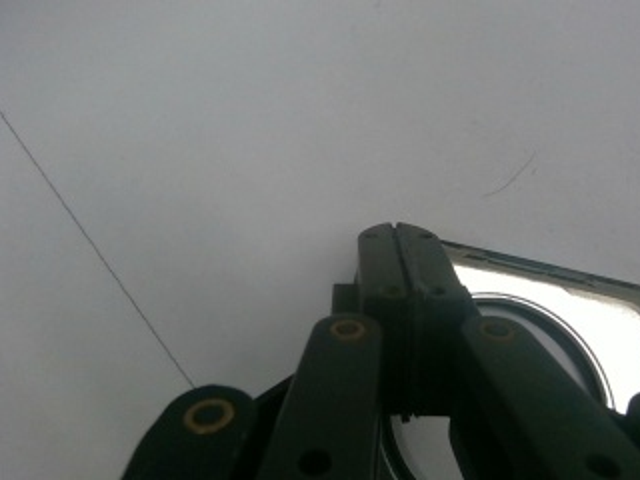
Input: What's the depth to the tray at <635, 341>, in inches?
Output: About 4 in.
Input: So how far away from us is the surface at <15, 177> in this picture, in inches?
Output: The camera is 5 in from the surface at <15, 177>.
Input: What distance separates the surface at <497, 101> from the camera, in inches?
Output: It's roughly 5 in from the lens.
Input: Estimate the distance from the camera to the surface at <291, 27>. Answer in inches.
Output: 6 in from the camera.
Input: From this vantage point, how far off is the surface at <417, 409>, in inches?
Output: Somewhere near 3 in.
